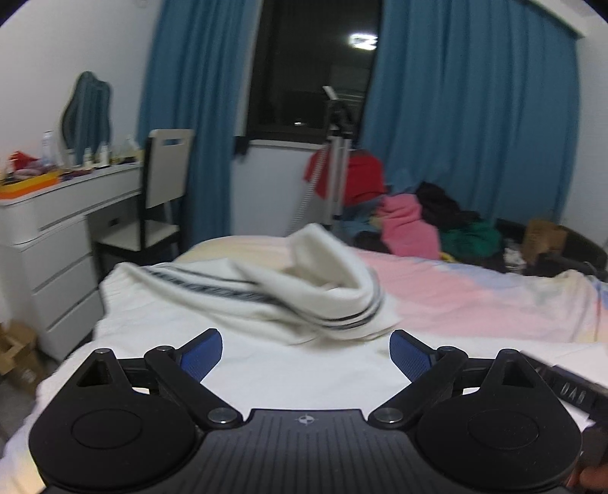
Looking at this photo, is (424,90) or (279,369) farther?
(424,90)

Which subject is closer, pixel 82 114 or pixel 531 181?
pixel 82 114

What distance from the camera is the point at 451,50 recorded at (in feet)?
3.961

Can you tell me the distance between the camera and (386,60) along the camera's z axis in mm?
1314

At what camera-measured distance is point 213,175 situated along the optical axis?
69.01 inches

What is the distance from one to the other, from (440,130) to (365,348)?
5.376 feet

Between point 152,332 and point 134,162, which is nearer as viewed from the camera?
point 152,332

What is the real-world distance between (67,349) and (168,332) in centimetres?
100.2

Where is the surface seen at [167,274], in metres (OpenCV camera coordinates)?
(-0.247, 0.018, 0.470)

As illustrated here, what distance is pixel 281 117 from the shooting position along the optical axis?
5.674 ft

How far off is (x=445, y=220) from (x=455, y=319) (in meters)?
1.061

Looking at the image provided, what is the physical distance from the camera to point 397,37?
1.244 metres

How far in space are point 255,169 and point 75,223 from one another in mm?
1206

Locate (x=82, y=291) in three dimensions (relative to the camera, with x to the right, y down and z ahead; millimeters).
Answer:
(-983, 120, 968)

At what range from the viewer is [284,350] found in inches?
14.64

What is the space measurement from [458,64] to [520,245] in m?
1.258

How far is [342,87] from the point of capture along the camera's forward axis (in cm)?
157.2

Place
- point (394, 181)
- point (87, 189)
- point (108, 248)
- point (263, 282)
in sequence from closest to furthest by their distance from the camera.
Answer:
point (263, 282) < point (87, 189) < point (108, 248) < point (394, 181)

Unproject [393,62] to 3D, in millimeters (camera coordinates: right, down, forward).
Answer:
(522, -1198, 1325)

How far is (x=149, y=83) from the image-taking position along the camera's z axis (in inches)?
59.04

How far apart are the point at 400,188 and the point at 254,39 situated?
1.415 meters

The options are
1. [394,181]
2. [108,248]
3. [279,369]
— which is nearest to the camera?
[279,369]

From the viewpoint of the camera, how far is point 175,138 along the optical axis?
3.870 ft
